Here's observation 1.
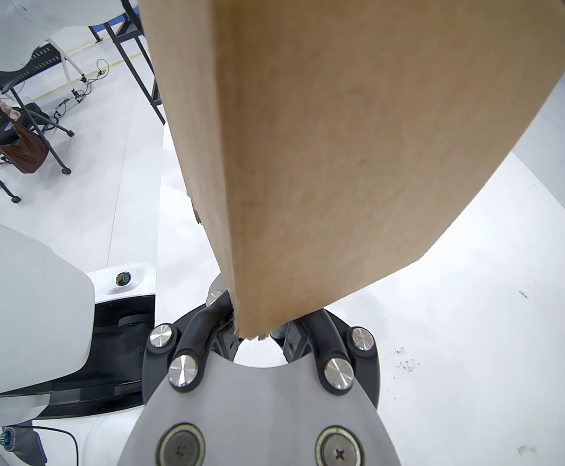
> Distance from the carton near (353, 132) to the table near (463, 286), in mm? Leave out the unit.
306
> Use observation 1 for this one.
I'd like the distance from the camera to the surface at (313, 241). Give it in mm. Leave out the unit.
48
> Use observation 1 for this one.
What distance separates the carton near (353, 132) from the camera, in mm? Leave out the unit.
34
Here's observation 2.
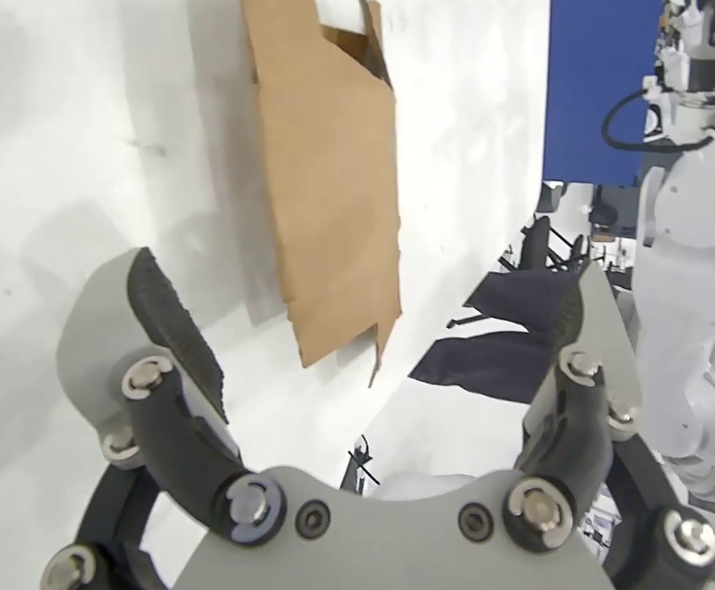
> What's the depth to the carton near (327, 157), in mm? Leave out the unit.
165
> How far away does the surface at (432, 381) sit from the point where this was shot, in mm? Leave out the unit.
1138
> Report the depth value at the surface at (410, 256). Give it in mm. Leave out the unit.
322
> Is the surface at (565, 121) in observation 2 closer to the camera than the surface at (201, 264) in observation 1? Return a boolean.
false
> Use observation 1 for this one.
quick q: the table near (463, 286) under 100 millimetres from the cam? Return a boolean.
false
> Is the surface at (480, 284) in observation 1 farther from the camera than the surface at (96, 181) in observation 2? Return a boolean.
true
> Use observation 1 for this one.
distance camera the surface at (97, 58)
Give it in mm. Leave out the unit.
2406
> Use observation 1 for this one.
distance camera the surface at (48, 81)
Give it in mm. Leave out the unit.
2181
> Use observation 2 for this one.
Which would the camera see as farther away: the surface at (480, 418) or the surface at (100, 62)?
surface at (480, 418)
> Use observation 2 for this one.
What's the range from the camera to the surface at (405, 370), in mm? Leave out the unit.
356
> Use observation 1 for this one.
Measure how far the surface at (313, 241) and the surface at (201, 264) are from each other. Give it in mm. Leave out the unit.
286
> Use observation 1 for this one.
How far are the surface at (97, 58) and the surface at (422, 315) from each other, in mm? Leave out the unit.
3804
